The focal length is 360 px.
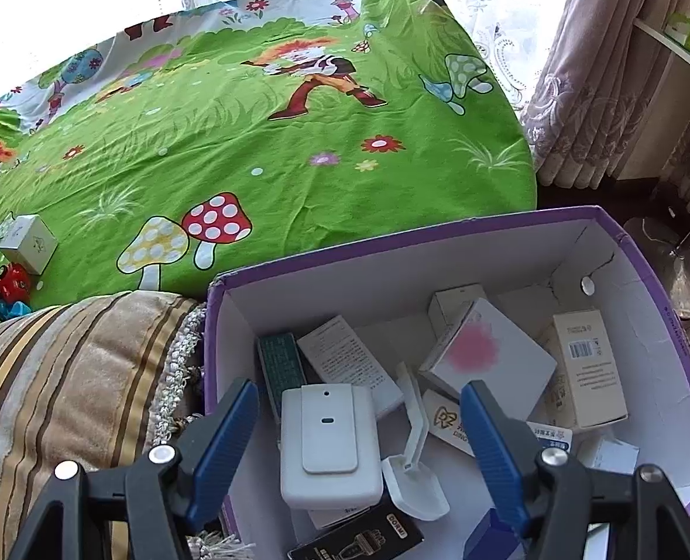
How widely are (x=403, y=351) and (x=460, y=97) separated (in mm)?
248

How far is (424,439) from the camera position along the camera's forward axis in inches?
9.25

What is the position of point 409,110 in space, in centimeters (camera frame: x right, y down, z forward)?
(6.1, -16.5, 31.8)

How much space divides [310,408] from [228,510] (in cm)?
9.1

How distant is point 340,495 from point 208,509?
14.4 centimetres

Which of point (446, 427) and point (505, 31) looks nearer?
point (446, 427)

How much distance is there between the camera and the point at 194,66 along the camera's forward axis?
1.473 feet

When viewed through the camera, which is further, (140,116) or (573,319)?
(140,116)

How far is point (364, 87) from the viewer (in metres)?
0.35

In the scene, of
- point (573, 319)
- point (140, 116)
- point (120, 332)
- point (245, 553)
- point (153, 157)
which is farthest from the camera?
point (140, 116)

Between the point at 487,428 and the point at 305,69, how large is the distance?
438 millimetres

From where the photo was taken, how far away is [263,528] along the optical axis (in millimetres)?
176

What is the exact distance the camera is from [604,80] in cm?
63.0

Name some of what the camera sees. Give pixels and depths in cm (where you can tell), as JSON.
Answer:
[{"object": "white box", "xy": [30, 244]}, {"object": "striped cushion", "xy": [16, 393]}, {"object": "purple box", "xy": [665, 311], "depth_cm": 18.3}, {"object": "car", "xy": [13, 282]}]

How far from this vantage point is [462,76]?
0.31 metres

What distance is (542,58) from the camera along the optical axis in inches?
30.29

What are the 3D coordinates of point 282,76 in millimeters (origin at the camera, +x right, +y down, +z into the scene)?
(-78, -250, 388)

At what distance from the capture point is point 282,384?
25.9 centimetres
